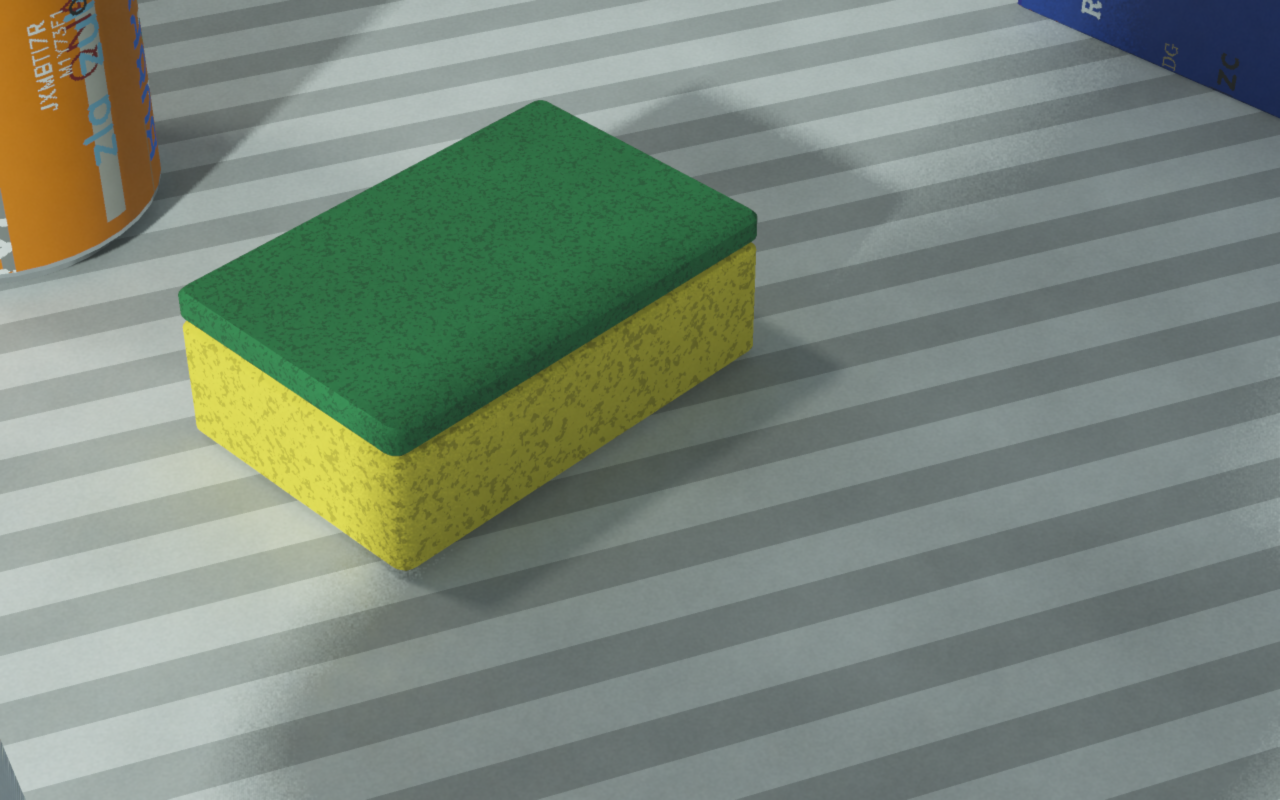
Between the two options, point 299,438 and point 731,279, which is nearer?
point 299,438

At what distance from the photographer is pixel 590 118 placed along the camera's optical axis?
1.745ft

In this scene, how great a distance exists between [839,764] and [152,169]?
0.20 meters

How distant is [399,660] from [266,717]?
0.078 ft

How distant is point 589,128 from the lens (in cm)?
46.9

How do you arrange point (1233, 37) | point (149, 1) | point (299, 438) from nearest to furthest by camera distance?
1. point (299, 438)
2. point (1233, 37)
3. point (149, 1)

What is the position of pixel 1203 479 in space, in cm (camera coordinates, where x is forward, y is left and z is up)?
(43.9, -9.9, -1.4)

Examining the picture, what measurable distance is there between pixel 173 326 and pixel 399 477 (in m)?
0.09

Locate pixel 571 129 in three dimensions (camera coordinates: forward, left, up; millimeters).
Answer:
(469, 13, 51)

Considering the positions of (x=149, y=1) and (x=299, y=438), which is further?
(x=149, y=1)

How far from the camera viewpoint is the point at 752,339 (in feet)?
1.52

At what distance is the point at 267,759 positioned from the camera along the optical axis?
0.39m

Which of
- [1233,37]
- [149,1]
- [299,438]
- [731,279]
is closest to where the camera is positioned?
[299,438]

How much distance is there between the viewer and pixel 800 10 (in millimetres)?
568

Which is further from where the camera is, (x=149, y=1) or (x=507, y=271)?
(x=149, y=1)

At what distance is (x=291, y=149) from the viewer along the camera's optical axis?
0.52 meters

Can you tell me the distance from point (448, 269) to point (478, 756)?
0.09 meters

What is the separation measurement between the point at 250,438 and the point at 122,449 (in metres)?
0.03

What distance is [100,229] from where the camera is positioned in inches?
19.10

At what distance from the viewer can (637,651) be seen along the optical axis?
40.5 centimetres

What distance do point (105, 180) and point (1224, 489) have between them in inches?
8.59

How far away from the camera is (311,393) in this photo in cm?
41.0

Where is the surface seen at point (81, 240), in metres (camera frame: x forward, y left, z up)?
(0.483, 0.108, 0.031)
